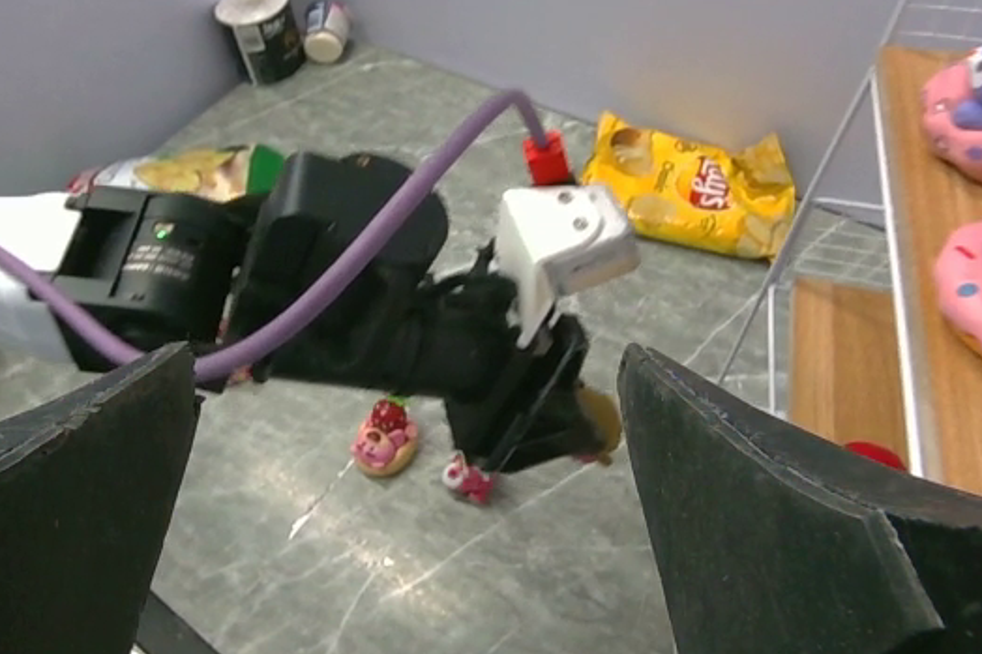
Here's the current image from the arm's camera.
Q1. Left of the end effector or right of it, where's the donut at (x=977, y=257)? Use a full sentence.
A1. Compared with the jaws, the donut at (x=977, y=257) is off to the right.

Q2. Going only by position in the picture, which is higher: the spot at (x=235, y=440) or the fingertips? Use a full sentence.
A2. The fingertips are higher in the picture.

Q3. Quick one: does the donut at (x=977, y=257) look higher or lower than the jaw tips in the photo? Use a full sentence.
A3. In the photo, the donut at (x=977, y=257) appears higher than the jaw tips.

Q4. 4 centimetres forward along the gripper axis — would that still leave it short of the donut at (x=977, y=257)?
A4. yes

